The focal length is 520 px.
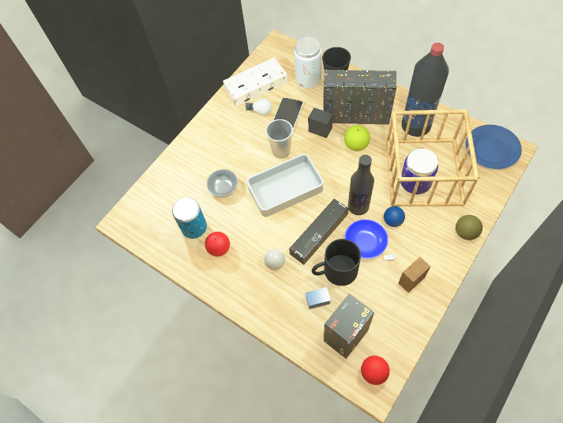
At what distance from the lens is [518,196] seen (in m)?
2.45

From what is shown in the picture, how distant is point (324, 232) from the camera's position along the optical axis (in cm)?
137.4

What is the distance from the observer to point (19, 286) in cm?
238.5

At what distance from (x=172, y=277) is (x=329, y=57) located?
83.3cm

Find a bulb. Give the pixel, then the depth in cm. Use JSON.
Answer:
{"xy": [260, 107], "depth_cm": 158.2}

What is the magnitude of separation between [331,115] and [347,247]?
41.9 cm

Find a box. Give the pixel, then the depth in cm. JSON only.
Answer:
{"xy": [359, 96], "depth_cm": 147.1}

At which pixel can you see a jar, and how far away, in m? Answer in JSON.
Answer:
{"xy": [419, 168], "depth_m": 1.370}

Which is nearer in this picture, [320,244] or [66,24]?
[320,244]

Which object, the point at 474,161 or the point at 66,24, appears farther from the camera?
the point at 66,24

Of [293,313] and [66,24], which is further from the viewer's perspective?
[66,24]

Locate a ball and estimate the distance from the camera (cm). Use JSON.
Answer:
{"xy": [469, 227], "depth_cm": 133.2}

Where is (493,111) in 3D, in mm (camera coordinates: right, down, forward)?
(1085, -514, 2687)

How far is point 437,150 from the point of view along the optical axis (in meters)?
1.52

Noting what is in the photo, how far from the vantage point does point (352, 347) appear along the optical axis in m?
1.21

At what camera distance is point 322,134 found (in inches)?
61.36

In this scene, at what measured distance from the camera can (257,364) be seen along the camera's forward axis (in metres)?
2.15

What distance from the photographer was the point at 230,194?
1.47m

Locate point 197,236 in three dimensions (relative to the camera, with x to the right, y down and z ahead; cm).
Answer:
(-23.3, 6.8, 142.0)

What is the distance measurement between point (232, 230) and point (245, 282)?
6.32 inches

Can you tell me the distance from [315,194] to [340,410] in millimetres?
1032
